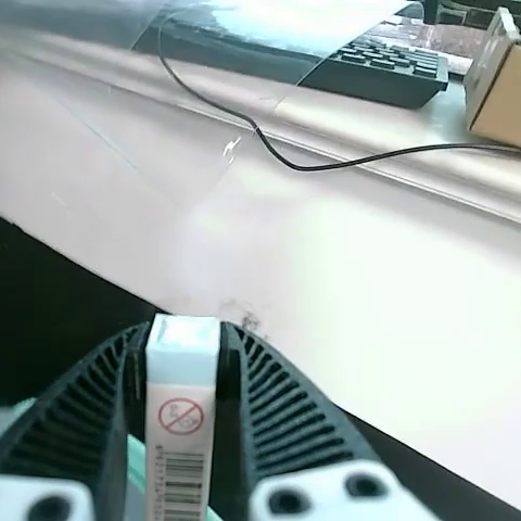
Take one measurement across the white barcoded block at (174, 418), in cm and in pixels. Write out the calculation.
Physical span ≈ 1.7 cm
Endpoints: (146, 417), (214, 421)
Span in the image = √((214 - 146)² + (421 - 417)²) = 68 px
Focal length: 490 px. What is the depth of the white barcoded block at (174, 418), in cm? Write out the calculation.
Distance = focal length · physical span / span in the image = 490 · 1.7 / 68 = 12.2 cm
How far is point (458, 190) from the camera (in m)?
0.298
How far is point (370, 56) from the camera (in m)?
0.363
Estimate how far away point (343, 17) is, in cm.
43.9
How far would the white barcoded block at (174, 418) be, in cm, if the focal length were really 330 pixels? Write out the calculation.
Distance = focal length · physical span / span in the image = 330 · 1.7 / 68 = 8.2 cm
